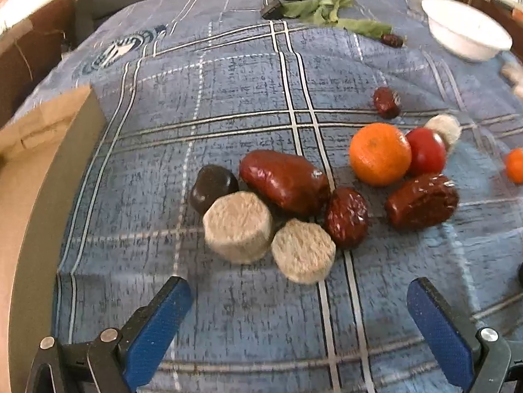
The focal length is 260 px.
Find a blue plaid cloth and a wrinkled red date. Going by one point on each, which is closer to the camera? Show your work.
Blue plaid cloth: at (275, 371), depth ≈ 9.3 cm
Wrinkled red date: at (345, 222), depth ≈ 11.5 cm
Comparison: 9.3 < 11.5
Closer to the camera: blue plaid cloth
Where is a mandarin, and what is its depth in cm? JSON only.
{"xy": [380, 154], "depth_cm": 12.7}
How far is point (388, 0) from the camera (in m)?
0.385
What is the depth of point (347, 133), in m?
0.167
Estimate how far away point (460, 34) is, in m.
0.231
